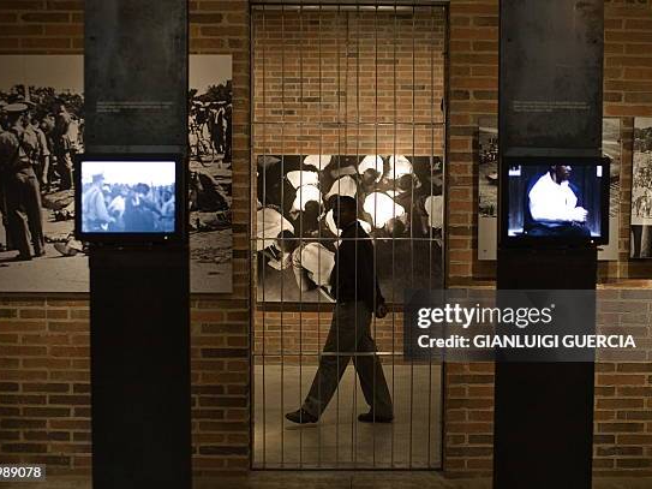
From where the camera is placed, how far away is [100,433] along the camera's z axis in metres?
3.92

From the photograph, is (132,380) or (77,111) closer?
(132,380)

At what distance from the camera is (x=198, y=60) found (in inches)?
211

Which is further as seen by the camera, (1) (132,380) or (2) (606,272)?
(2) (606,272)

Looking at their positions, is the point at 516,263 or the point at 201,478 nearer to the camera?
the point at 516,263

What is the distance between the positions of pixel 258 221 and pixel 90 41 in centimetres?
429

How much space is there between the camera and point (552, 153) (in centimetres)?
382

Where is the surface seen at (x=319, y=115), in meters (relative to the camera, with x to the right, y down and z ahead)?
(-0.05, -1.15, 7.35)

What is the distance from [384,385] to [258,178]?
108 inches

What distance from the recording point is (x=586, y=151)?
12.6 ft

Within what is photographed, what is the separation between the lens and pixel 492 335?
583cm

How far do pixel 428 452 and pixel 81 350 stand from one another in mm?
2575

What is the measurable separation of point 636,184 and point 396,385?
10.7 ft

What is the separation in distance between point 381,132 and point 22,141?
3784 mm

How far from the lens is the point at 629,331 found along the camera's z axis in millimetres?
5604

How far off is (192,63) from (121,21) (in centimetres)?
156

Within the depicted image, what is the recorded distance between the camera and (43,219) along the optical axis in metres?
5.50

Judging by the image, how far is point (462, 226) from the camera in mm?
5468

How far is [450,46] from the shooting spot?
5407 millimetres

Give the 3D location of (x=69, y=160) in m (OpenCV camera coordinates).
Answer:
(-1.70, -0.56, 5.48)

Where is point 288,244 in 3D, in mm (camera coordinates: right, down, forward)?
(-379, 0, 8381)
